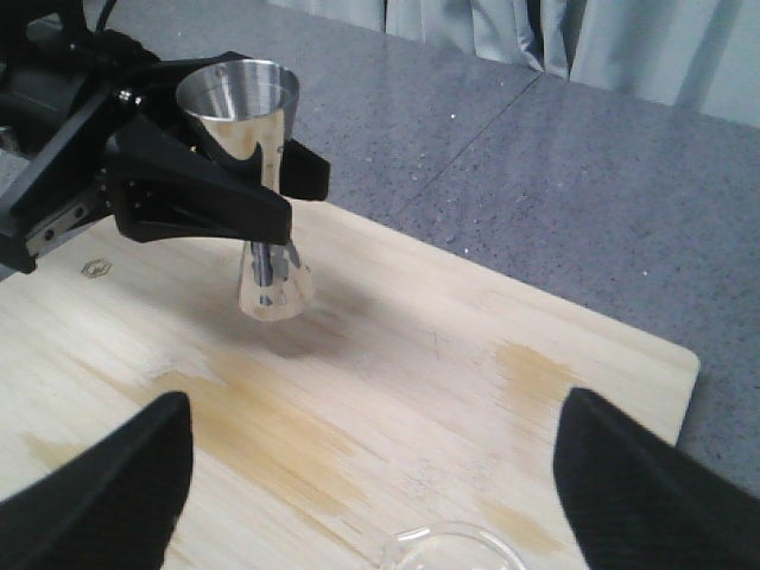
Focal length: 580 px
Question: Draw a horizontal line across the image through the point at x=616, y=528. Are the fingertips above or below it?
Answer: In the image, the fingertips are above the point at x=616, y=528.

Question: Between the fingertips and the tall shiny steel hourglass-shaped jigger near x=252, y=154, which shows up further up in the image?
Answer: The tall shiny steel hourglass-shaped jigger near x=252, y=154 is further up in the image.

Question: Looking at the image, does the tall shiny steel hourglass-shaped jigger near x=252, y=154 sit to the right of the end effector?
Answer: No

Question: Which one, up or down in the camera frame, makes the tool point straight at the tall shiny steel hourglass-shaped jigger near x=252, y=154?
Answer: In the camera picture, the jaws need to travel toward the tall shiny steel hourglass-shaped jigger near x=252, y=154 by going up.

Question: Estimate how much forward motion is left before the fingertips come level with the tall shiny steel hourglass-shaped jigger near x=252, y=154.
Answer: For the fingertips to be even with the tall shiny steel hourglass-shaped jigger near x=252, y=154, the arm must advance 12.5 centimetres.

